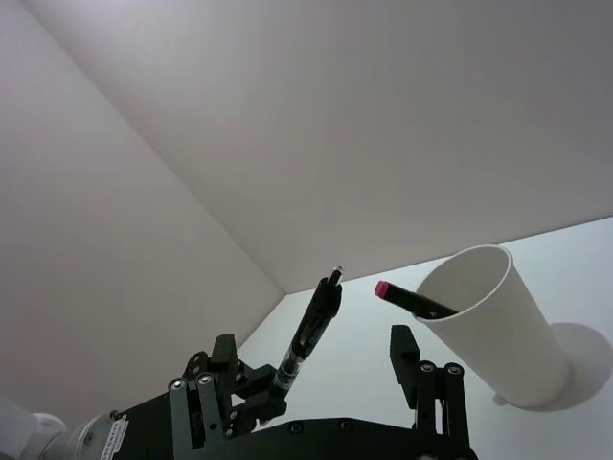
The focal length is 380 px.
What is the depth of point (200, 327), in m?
0.86
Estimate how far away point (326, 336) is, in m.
0.65
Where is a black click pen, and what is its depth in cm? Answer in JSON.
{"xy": [322, 309], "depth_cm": 19.4}
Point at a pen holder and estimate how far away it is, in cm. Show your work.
Pixel: (499, 333)
Opposite edges: (457, 353), (538, 308)
Apparent size = sqrt((538 - 457)^2 + (353 - 308)^2) = 93 px
Actual size ≈ 7.1 cm
Depth = focal length * actual size / apparent size = 380 * 7.1 / 93 = 29.0 cm
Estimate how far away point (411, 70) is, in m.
0.44
